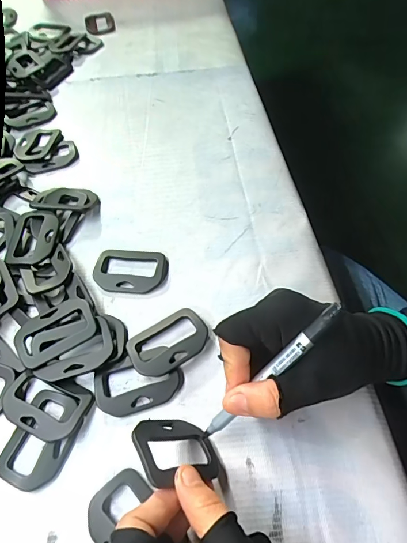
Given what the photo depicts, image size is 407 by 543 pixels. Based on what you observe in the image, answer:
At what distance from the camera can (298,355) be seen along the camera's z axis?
221 mm

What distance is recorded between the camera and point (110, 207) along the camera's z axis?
1.226 ft

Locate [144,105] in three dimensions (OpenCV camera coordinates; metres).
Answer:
(-0.071, -0.200, 0.458)

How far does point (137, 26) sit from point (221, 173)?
0.338 metres

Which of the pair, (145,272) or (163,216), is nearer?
(145,272)

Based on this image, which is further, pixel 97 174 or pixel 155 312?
pixel 97 174

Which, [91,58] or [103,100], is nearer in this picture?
[103,100]

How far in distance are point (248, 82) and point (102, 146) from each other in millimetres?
205

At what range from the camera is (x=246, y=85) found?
1.562 ft

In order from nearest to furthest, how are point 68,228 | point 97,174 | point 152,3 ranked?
point 68,228
point 97,174
point 152,3

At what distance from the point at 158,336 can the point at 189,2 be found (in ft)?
1.754

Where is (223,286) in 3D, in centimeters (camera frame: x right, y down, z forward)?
(1.6, 1.3, 32.2)

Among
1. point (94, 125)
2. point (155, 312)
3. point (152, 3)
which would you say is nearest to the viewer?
point (155, 312)

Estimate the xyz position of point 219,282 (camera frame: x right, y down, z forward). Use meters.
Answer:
(0.013, 0.009, 0.324)

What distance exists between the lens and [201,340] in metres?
0.286

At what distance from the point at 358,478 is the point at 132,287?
212 millimetres

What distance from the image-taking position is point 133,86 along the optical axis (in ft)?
1.572

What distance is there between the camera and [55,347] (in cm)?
28.4

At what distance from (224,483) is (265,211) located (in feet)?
0.765

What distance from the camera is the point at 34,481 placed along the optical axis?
0.244 m

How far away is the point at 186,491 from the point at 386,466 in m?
0.134

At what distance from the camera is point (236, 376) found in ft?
0.749

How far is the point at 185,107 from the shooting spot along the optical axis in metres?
0.446
